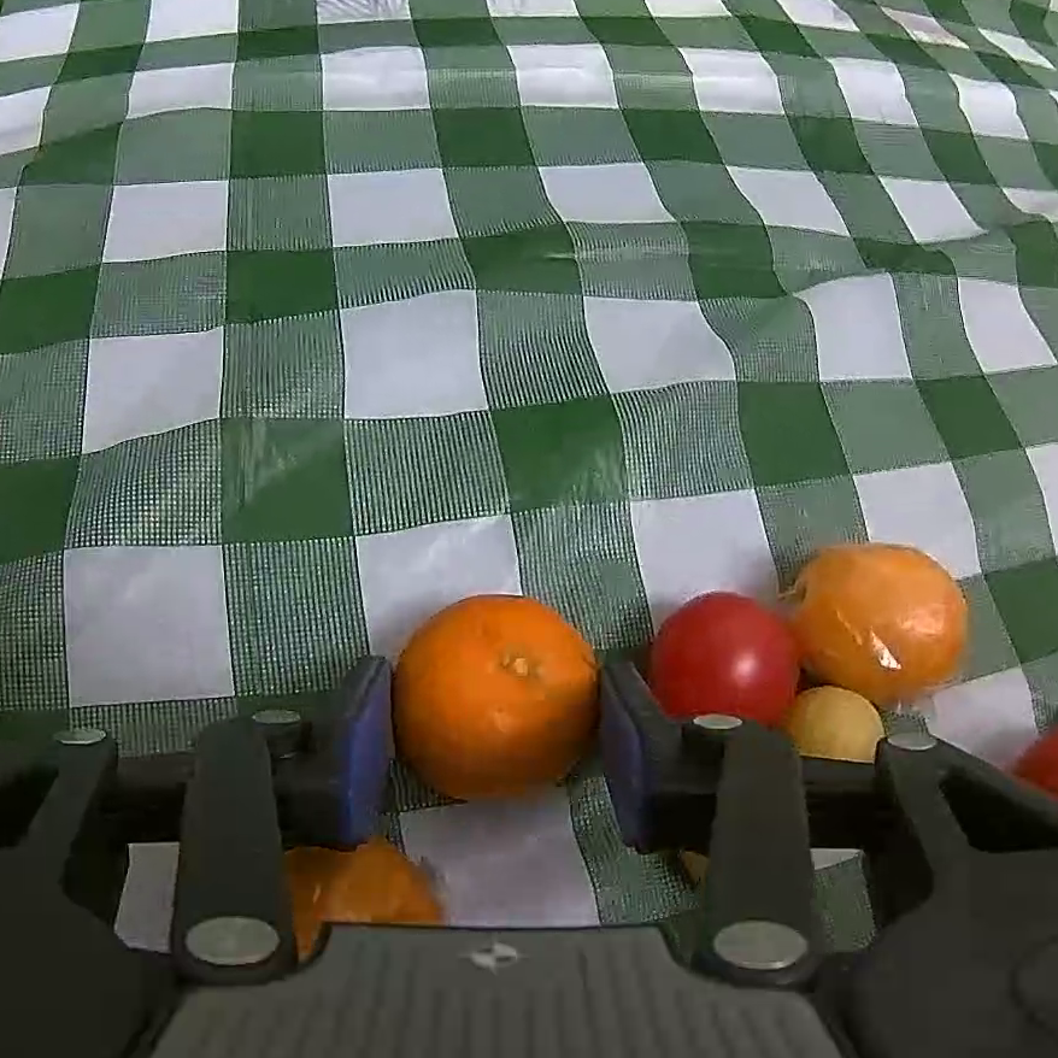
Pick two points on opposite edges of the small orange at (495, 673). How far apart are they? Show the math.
Actual span: about 3.4 cm
Edges: (495, 594), (495, 795)
Span in the image = 795 - 594 = 201 px
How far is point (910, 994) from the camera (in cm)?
5.1
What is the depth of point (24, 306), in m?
0.198
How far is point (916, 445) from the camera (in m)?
0.217
